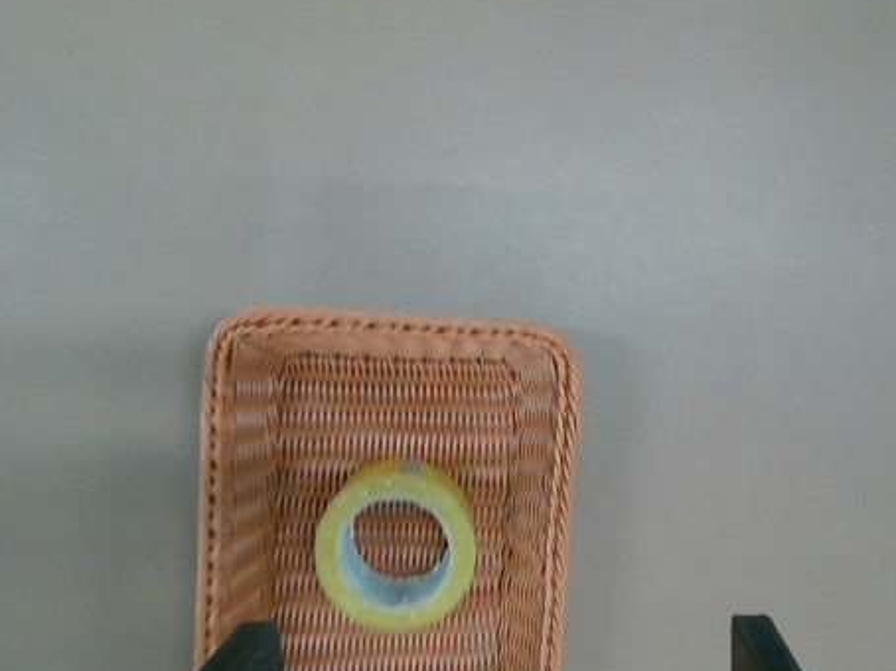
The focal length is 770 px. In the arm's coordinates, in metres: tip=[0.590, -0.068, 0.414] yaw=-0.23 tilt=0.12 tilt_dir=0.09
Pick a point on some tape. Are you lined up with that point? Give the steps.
Tape: at (395, 541)
Spot straight below the gripper: (478, 391)
Gap right in the picture ≈ -0.064 m
Gap up in the picture ≈ -0.113 m
Picture right, in the arm's axes = (cos(yaw), sin(yaw)) = (cos(-0.23), sin(-0.23)) = (0.974, -0.228)
Picture up, in the arm's axes = (-sin(yaw), cos(yaw)) = (0.228, 0.974)
Move = gap right × picture right + gap up × picture up = -0.064 × (0.974, -0.228) + (-0.113) × (0.228, 0.974) = (-0.088, -0.095) m
Target = tip + move = (0.590, -0.068) + (-0.088, -0.095) = (0.502, -0.163) m
Length of the move = √((-0.088)² + (-0.095)²) = 0.129 m
Lined up (within 0.02 m)? 0.129 ≥ 0.02, so no
